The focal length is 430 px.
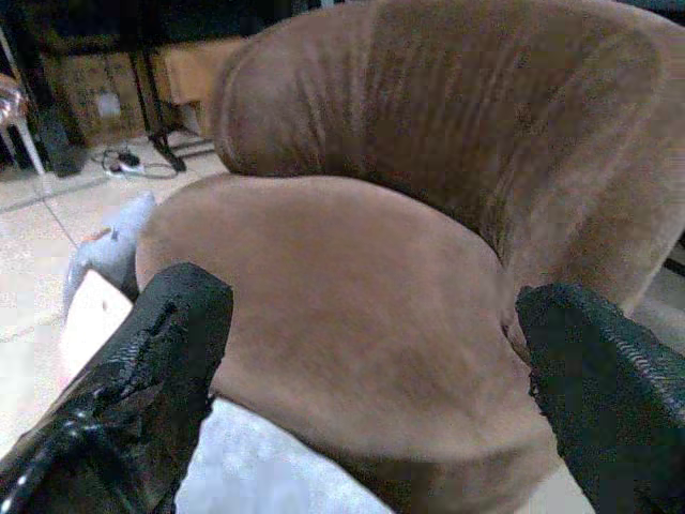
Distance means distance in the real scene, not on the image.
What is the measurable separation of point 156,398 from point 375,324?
0.454 metres

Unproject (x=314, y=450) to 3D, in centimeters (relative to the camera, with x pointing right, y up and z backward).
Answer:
(-2.9, -19.6, -43.4)

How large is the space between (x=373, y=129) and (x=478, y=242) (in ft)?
1.021

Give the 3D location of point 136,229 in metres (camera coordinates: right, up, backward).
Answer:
(-0.369, 0.044, -0.773)

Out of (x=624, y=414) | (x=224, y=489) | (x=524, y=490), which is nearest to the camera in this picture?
(x=624, y=414)

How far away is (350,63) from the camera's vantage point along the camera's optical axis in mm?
840

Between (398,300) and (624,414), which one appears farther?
(398,300)

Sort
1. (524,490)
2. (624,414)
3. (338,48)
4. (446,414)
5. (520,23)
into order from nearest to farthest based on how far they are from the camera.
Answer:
(624,414) → (446,414) → (524,490) → (520,23) → (338,48)

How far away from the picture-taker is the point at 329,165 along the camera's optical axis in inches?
35.99

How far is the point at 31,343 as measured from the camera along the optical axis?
3.323 ft

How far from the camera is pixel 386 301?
54.2 centimetres

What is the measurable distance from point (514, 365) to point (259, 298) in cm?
31.0

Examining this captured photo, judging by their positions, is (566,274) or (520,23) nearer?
(566,274)

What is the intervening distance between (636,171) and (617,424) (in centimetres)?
42.2

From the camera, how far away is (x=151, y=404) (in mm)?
62

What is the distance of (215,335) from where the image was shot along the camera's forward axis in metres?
0.088

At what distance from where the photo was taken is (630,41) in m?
0.541

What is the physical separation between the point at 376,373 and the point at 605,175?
0.303 metres

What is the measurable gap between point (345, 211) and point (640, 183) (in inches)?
16.99

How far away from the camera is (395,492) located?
0.446 metres

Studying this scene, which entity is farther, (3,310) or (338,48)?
(3,310)

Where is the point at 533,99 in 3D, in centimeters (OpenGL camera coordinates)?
(27.2, 22.2, -62.0)

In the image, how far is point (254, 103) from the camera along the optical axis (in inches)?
33.13
